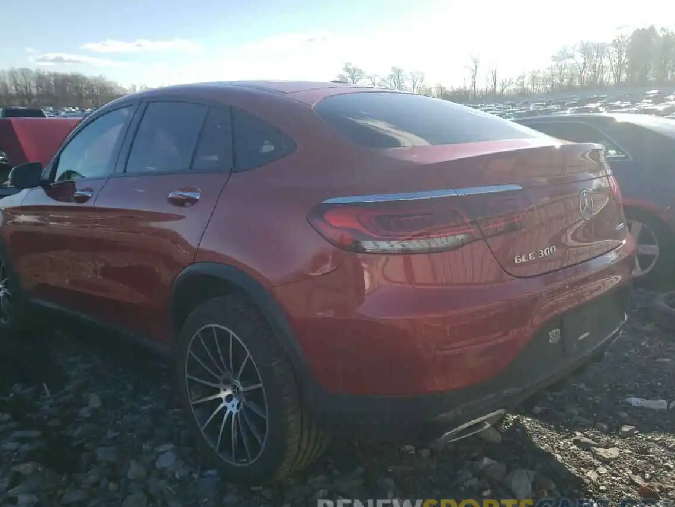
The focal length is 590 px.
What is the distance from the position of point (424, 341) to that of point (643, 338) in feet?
9.04

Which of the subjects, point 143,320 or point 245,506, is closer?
point 245,506

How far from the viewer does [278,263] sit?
2192 mm

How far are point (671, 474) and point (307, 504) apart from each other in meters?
1.57

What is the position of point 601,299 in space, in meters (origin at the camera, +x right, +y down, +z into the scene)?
(1.10, 0.19, 2.50)

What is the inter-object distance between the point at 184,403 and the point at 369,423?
3.52 ft

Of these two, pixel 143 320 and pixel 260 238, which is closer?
pixel 260 238

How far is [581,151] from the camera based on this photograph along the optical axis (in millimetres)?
2578

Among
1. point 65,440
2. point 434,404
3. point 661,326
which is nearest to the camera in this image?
point 434,404

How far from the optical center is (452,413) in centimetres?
203

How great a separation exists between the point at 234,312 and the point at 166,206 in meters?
0.70

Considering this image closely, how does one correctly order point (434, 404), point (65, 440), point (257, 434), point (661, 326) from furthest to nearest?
point (661, 326), point (65, 440), point (257, 434), point (434, 404)

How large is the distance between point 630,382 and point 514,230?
6.15 ft

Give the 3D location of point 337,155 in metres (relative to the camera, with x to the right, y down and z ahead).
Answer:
(0.00, -0.38, 2.31)

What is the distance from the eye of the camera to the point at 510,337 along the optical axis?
2.09m

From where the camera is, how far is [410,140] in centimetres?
248

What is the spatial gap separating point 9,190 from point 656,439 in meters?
4.49

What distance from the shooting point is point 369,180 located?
83.8 inches

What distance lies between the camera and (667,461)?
2.66m

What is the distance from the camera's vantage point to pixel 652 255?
4.94 meters

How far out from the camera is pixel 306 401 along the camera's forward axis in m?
2.21

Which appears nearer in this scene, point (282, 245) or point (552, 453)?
point (282, 245)

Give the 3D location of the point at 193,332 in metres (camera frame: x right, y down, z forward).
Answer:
(-0.63, 0.35, 2.60)
